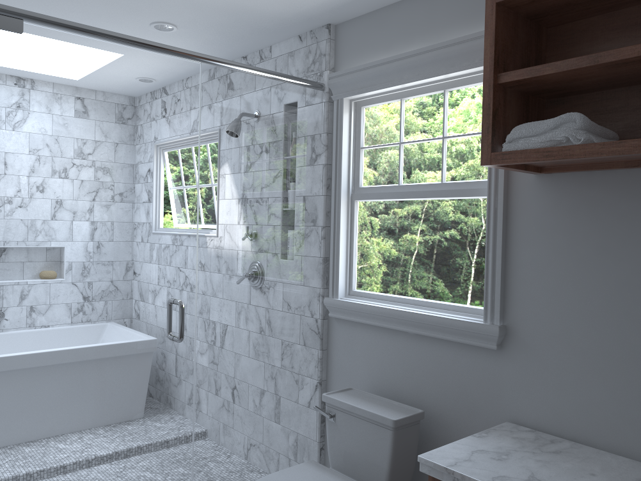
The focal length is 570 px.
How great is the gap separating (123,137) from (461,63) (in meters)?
5.52

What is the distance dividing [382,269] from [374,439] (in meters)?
12.5

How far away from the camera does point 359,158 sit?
2912mm

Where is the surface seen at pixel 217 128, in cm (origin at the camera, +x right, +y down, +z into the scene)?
(-120, -131, 663)

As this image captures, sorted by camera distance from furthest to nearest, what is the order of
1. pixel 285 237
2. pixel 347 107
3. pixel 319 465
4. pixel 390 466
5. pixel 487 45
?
pixel 285 237, pixel 347 107, pixel 319 465, pixel 390 466, pixel 487 45

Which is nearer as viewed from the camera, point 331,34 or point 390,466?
point 390,466

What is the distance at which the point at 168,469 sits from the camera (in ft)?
15.2

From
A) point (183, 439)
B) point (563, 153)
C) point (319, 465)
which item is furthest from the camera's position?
point (183, 439)

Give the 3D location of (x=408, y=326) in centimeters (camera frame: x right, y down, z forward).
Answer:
(39, 38, 254)

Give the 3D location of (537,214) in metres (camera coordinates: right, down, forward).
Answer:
(0.80, -0.10, 2.11)

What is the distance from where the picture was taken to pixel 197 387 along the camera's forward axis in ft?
17.8

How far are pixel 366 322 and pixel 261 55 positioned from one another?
68.3 inches

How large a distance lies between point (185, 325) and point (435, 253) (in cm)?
973

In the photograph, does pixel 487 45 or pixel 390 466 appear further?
pixel 390 466

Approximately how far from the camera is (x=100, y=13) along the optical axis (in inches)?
113

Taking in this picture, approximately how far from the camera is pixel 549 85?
1.86m

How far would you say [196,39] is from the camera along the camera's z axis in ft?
10.6

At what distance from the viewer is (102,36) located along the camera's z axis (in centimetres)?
220

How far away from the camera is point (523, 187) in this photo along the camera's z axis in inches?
84.7

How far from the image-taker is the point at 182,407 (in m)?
5.48

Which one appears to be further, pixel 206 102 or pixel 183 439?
pixel 206 102

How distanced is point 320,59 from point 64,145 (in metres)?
4.53

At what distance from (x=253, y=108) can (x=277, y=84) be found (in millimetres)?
456
